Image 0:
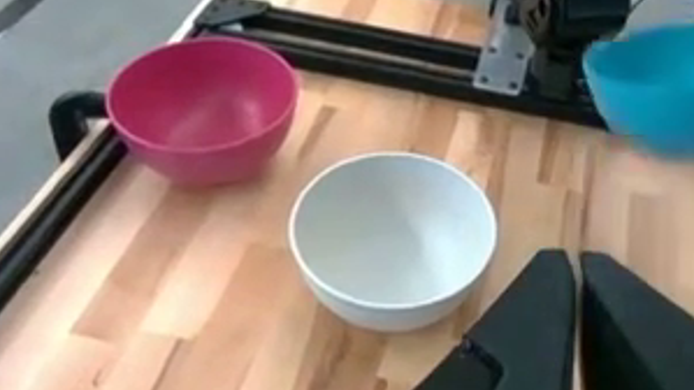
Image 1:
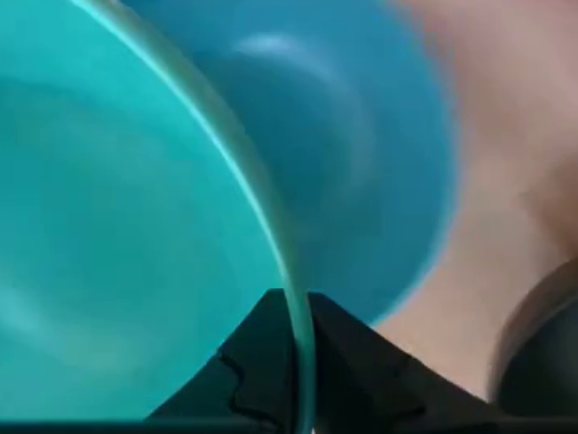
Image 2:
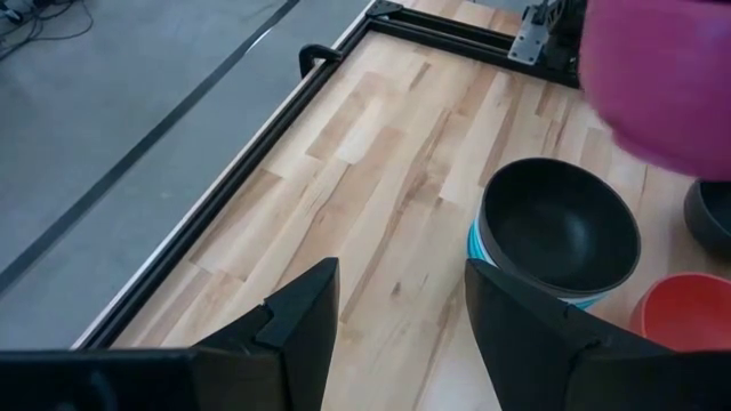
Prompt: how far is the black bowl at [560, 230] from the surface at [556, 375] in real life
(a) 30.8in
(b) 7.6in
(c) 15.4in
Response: (c) 15.4in

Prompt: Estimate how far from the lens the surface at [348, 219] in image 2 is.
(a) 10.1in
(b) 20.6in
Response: (b) 20.6in

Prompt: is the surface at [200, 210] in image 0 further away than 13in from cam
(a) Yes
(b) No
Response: (a) Yes

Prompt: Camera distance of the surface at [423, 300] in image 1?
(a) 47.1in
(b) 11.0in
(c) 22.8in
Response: (b) 11.0in

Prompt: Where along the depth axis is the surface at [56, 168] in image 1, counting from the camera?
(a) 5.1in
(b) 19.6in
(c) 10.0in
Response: (a) 5.1in

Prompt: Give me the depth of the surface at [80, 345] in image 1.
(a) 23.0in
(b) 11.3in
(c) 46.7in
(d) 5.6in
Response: (d) 5.6in

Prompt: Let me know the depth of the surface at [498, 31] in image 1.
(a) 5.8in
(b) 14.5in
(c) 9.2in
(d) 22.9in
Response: (c) 9.2in

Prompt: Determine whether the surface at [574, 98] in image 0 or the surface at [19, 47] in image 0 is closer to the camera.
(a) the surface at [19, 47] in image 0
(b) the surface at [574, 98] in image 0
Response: (b) the surface at [574, 98] in image 0

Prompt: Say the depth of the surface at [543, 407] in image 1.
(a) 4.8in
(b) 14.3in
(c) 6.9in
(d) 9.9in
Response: (d) 9.9in

